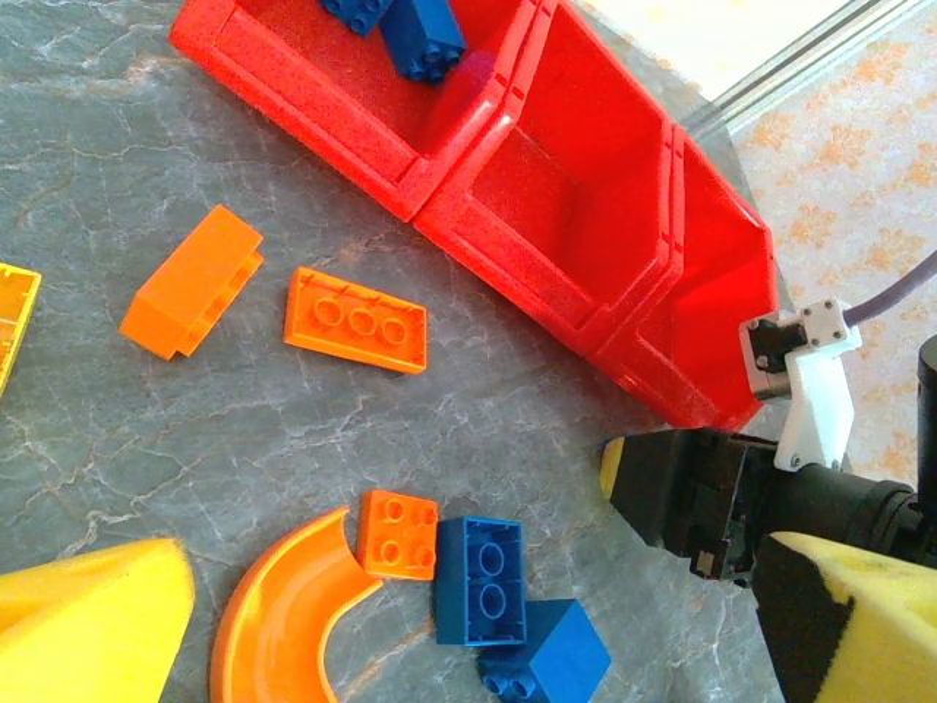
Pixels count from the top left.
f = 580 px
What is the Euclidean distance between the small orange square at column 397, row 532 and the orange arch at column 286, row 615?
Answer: ~5.3 cm
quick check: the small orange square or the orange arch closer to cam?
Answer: the orange arch
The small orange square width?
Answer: ~3.3 cm
